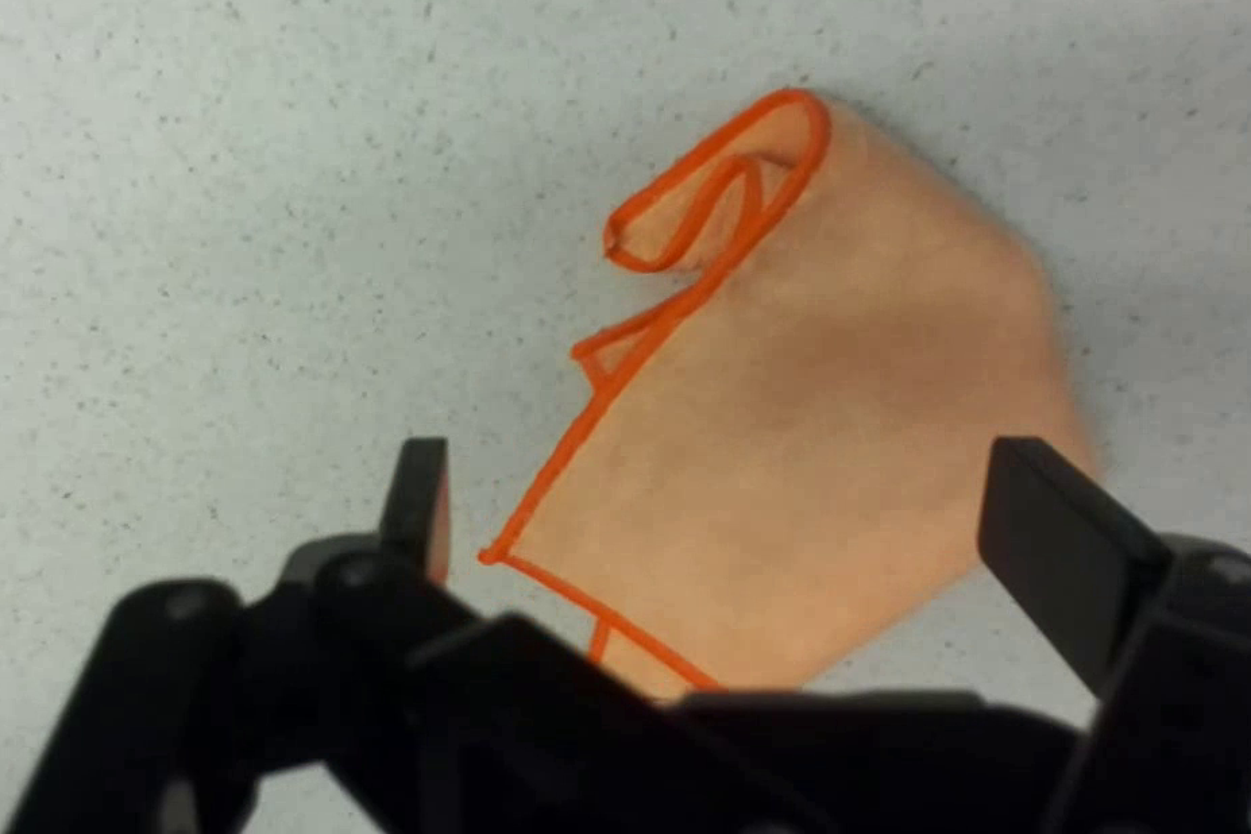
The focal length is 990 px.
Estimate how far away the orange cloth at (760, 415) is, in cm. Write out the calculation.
True size ≈ 18.5 cm
Edges: (555, 590), (992, 219)
Size in pixels = √((992 - 555)² + (590 - 219)²) = 573 px
Distance from the camera = focal length × true size / size in pixels = 990 × 18.5 / 573 = 32.0 cm
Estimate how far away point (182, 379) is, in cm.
32.0
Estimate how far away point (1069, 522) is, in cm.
13.4
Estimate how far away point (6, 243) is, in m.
0.303
